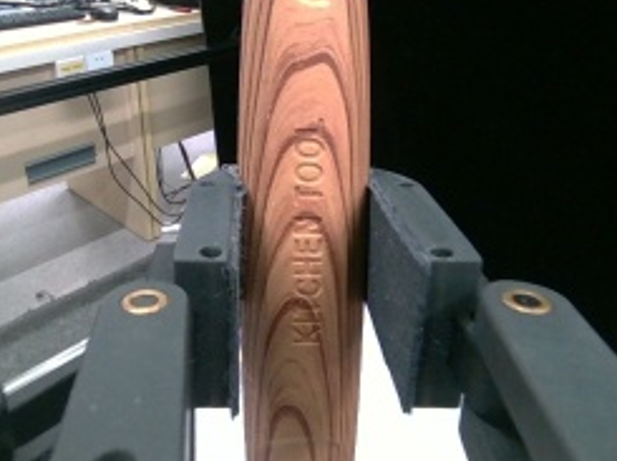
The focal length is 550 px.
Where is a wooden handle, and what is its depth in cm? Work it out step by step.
Position in the image: (305, 66)
Edges: (248, 183), (366, 183)
Apparent size = 366 - 248 = 118 px
True size ≈ 2.2 cm
Depth = focal length × true size / apparent size = 550 × 2.2 / 118 = 10.3 cm
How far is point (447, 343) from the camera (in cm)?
8.0
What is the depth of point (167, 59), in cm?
127.6
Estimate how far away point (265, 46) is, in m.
0.095
